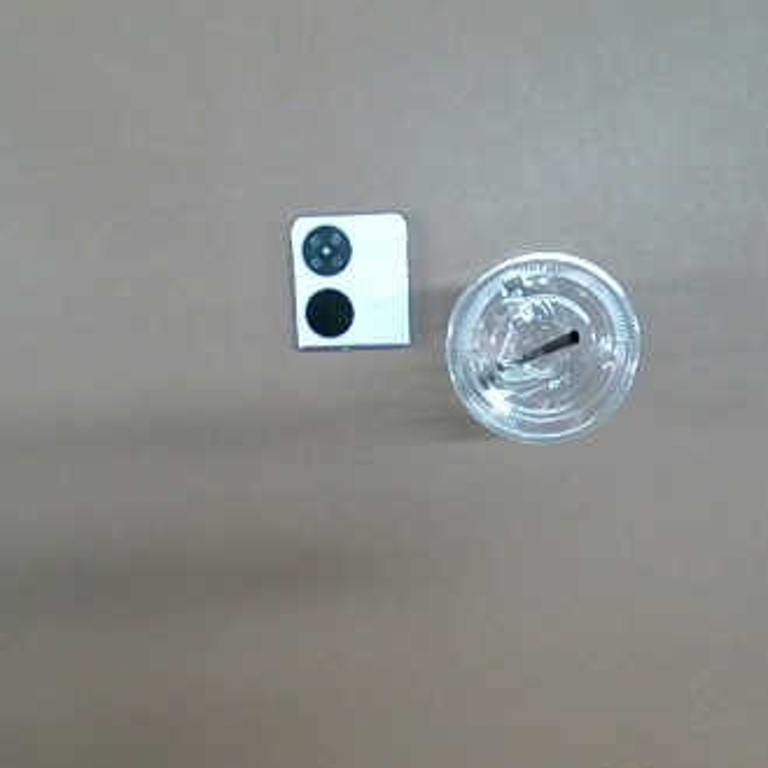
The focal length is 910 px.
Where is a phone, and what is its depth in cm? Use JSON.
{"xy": [353, 281], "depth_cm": 59.2}
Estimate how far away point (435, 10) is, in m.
0.56
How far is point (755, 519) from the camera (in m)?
0.62
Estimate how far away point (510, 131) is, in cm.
57.5
